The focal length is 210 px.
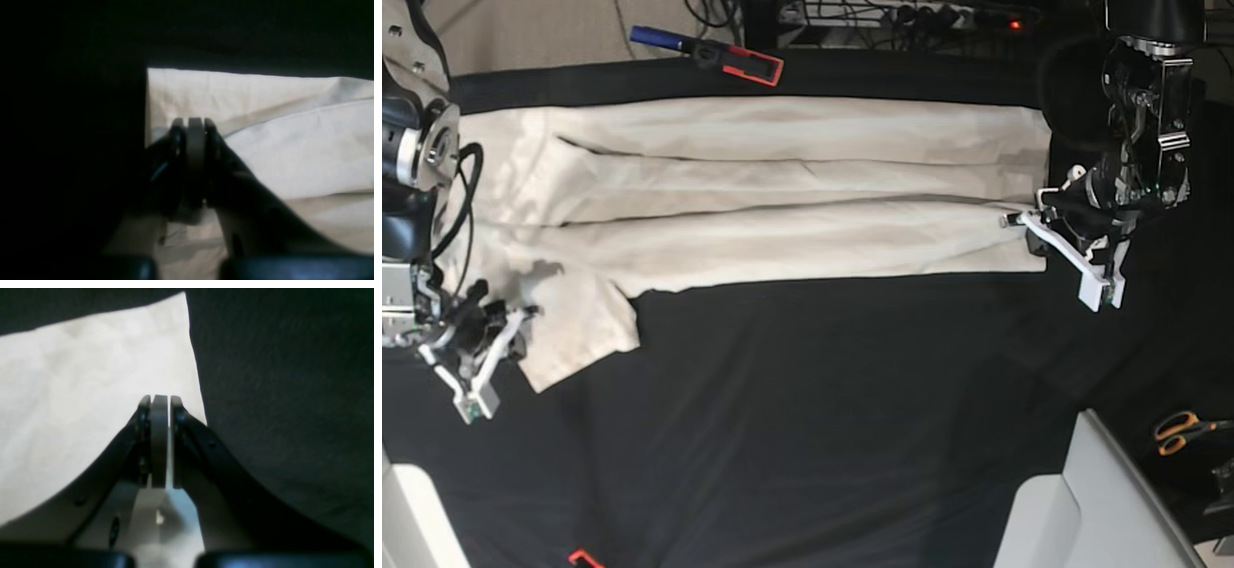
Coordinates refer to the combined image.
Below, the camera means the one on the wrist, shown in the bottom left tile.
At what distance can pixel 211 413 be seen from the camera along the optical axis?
0.435 ft

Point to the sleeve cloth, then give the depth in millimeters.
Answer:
[71,384], 123 millimeters

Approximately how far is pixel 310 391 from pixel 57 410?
0.505 ft

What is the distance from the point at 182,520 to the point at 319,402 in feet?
0.364

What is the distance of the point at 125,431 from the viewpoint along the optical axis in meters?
0.088

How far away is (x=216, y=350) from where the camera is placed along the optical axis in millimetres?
130

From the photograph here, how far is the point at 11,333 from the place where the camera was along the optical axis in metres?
0.118

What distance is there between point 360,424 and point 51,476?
195mm

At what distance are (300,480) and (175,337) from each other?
0.386 ft

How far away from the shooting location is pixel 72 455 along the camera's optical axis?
126 millimetres

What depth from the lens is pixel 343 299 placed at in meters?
0.134

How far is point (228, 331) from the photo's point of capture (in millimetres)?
129

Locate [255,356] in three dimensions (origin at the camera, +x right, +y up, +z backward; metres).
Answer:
(0.040, 0.043, -0.132)

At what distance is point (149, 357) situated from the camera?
0.126 metres

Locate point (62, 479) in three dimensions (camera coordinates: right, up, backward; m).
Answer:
(-0.078, -0.032, -0.127)
